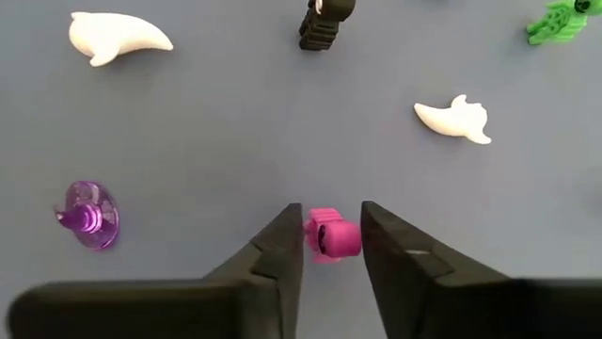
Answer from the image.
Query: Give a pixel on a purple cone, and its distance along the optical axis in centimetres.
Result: x=88, y=216, 10.3 centimetres
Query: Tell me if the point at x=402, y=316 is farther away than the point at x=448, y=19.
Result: Nope.
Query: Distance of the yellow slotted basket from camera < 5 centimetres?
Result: Yellow slotted basket not visible.
